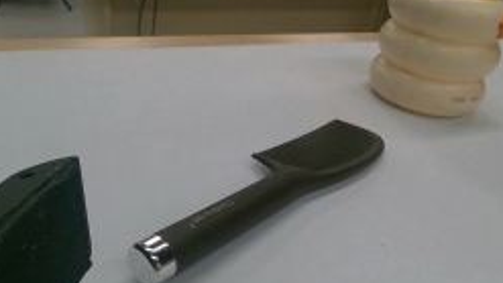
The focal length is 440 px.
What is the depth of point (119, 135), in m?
0.283
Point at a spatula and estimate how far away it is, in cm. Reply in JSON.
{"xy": [310, 161], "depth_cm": 27.4}
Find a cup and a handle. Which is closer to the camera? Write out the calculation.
Cup: pixel (449, 23), depth ≈ 33.8 cm
Handle: pixel (188, 241), depth ≈ 18.3 cm
Compare the depths: 18.3 < 33.8
Closer: handle
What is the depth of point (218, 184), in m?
0.253
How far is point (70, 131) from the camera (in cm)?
27.9
